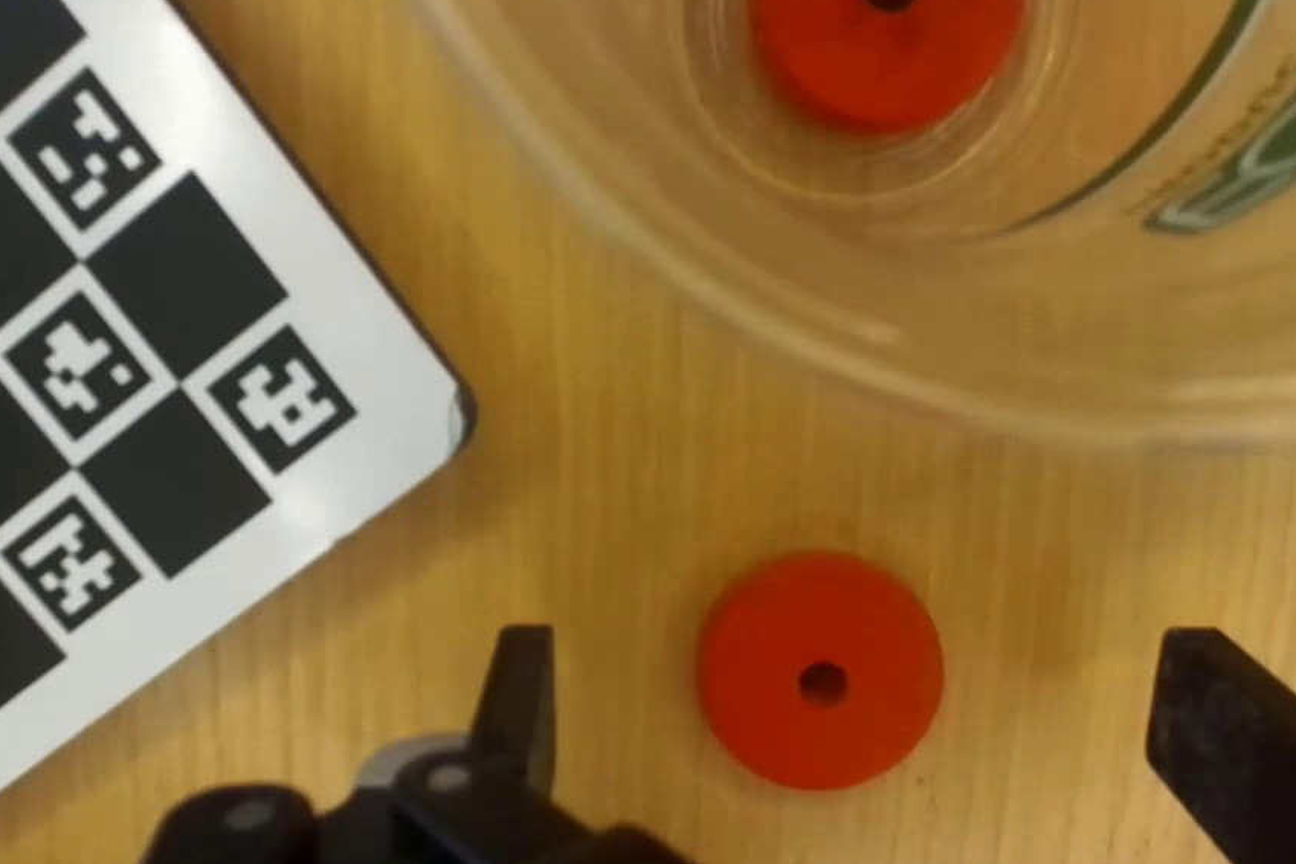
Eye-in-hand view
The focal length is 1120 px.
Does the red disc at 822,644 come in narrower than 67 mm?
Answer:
yes
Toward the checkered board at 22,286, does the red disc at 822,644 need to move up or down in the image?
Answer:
up
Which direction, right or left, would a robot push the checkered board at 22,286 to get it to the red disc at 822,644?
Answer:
right
